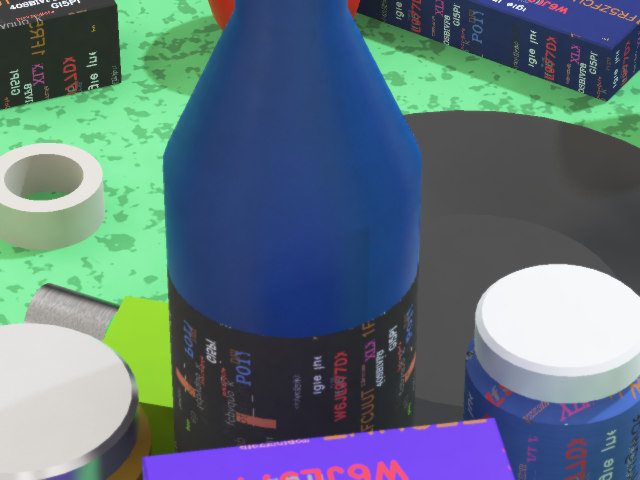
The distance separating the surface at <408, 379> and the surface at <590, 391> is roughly 2.3 inches.
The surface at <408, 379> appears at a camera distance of 30.5 inches.
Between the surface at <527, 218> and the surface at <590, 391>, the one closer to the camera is the surface at <590, 391>.
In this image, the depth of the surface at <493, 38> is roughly 43.8 inches.
